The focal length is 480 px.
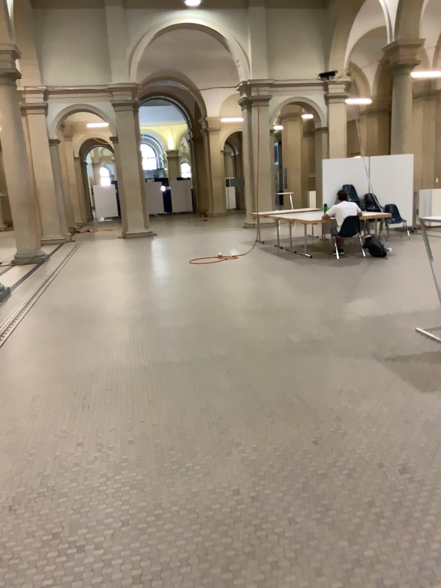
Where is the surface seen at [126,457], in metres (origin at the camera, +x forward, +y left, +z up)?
(2.80, 0.54, -0.98)

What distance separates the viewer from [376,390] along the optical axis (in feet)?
11.3

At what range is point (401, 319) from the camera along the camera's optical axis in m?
4.93

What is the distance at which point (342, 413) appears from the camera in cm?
314

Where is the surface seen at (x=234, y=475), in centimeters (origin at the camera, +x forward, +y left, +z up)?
(256, -8, -100)

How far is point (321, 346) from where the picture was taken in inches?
173

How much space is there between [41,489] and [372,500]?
1685 mm

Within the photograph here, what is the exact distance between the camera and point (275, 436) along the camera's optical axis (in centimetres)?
292

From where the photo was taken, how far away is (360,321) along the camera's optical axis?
16.3 ft

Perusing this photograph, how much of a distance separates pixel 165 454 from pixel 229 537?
78cm

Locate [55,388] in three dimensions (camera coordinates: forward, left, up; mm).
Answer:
(3863, 1314, -805)

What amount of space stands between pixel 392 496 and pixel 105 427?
1.79 m

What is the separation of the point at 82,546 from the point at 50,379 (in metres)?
2.15

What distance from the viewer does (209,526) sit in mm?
2199

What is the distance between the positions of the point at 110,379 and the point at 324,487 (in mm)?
2124

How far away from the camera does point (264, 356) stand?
4.26 metres

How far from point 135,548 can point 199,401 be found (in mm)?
1414

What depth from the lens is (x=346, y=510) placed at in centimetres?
223
